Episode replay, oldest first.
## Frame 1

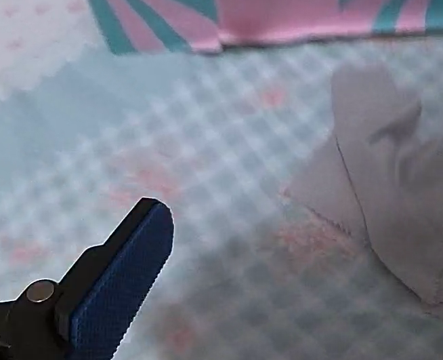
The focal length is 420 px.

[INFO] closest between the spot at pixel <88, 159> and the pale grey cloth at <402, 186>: The pale grey cloth at <402, 186>
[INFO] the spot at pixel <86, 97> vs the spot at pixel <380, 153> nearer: The spot at pixel <380, 153>
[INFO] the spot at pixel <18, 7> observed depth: 0.321 m
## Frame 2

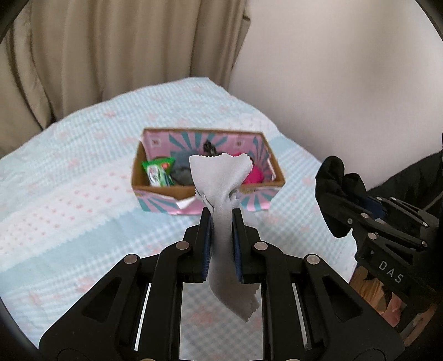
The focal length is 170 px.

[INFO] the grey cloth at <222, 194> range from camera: 0.110 m
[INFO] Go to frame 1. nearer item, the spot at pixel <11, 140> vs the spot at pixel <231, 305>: The spot at pixel <231, 305>
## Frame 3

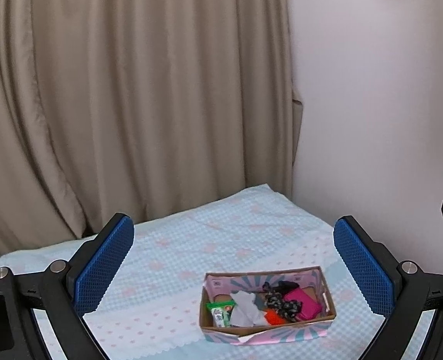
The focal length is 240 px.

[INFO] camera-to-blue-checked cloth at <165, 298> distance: 0.645 m
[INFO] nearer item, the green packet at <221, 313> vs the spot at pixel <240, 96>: The green packet at <221, 313>
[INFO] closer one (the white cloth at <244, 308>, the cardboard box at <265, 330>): The cardboard box
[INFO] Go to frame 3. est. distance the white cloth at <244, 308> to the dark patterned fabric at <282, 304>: 0.093 m
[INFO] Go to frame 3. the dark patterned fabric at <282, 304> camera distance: 0.514 m
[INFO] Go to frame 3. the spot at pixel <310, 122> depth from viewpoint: 0.986 m
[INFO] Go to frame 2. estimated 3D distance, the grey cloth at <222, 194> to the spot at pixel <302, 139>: 0.771 m
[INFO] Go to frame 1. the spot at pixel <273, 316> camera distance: 0.194 m
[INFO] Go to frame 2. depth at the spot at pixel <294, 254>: 0.338 m
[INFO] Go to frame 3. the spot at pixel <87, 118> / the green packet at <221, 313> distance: 0.788 m
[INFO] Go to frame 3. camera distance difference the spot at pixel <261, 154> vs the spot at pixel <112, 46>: 0.474 m
